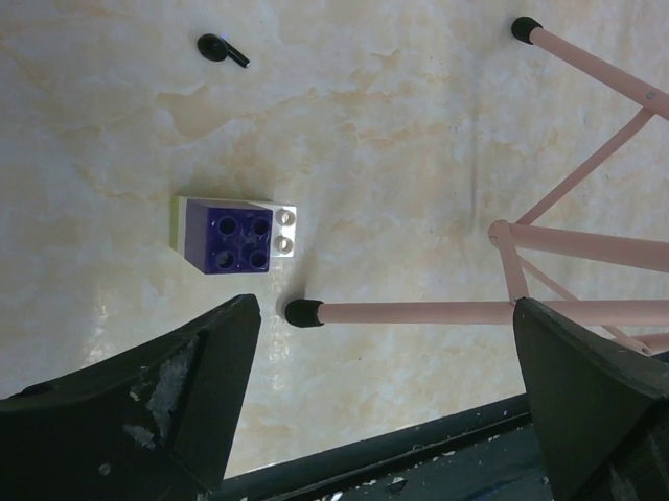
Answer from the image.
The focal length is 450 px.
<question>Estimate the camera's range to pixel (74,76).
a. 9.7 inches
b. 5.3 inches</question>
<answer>a. 9.7 inches</answer>
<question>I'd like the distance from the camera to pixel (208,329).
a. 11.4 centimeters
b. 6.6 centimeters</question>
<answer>a. 11.4 centimeters</answer>
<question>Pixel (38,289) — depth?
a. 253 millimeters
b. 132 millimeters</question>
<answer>a. 253 millimeters</answer>
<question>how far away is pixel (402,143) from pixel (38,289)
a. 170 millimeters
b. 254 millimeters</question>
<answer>b. 254 millimeters</answer>
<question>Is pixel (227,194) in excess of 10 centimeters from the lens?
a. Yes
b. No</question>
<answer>a. Yes</answer>
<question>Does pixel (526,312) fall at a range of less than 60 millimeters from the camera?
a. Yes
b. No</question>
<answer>b. No</answer>
